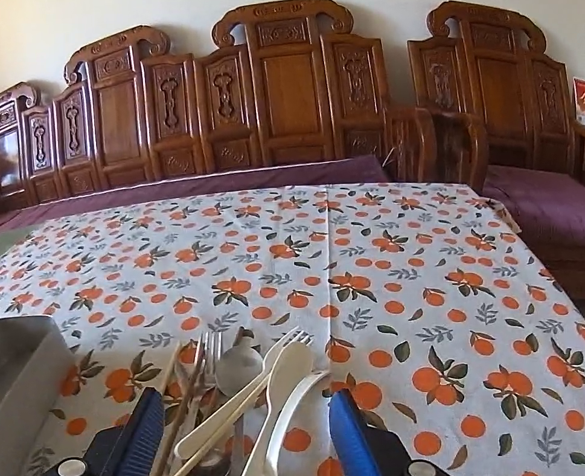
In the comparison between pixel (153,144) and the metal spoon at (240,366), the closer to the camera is the metal spoon at (240,366).
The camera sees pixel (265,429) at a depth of 24 cm.
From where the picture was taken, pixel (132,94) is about 136 cm away.
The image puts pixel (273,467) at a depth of 20 cm.
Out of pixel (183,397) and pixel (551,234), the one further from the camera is pixel (551,234).
